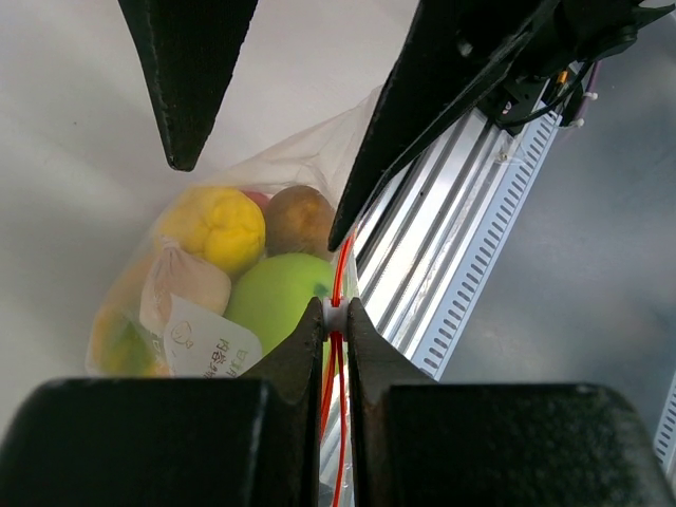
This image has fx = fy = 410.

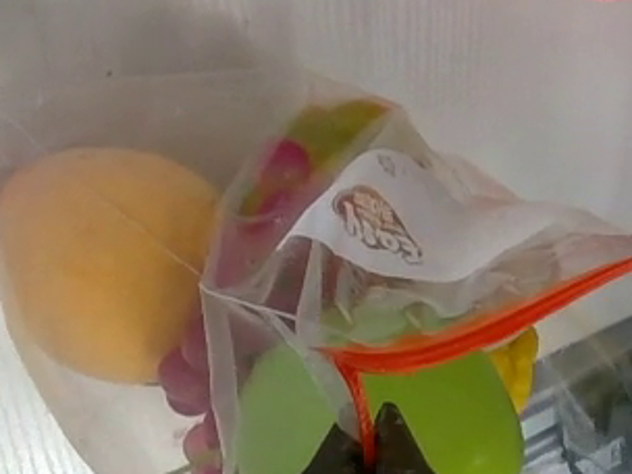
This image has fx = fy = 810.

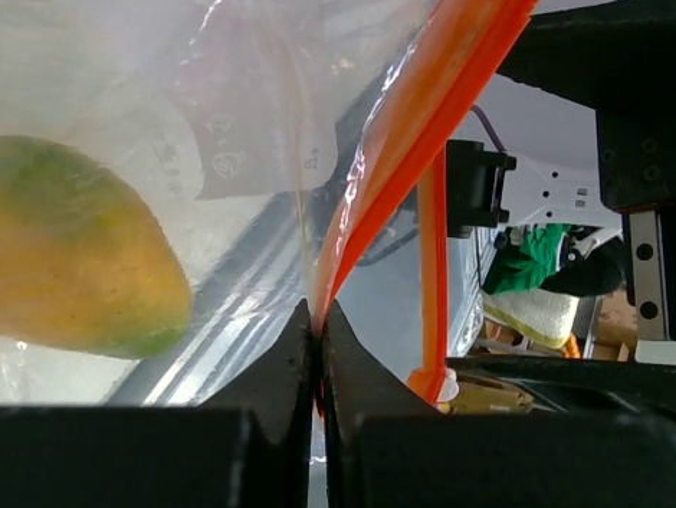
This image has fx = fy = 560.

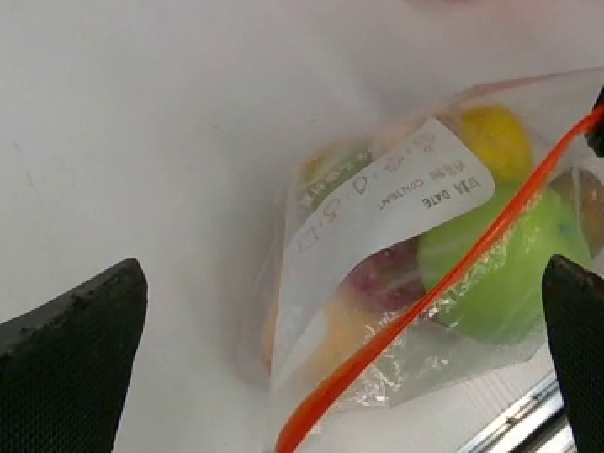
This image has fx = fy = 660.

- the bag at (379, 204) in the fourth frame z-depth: 29.7 cm
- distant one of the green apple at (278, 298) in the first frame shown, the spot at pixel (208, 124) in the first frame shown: the green apple at (278, 298) in the first frame shown
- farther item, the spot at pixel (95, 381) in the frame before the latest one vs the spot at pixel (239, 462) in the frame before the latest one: the spot at pixel (95, 381) in the frame before the latest one
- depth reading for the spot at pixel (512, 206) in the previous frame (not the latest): 51.2 cm
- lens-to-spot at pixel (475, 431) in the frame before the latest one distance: 3.3 cm
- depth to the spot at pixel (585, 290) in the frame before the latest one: 164.1 cm
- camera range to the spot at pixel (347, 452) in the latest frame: 39.1 cm
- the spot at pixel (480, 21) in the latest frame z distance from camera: 51.8 cm
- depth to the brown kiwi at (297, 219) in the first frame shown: 26.0 cm
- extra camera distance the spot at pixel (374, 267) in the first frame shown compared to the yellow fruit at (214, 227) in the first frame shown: 16.1 cm
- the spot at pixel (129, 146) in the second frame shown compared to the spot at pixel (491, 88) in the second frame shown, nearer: the spot at pixel (129, 146) in the second frame shown
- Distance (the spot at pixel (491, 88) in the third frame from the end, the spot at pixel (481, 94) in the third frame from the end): 0.7 cm
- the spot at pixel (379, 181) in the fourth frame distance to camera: 30.4 cm
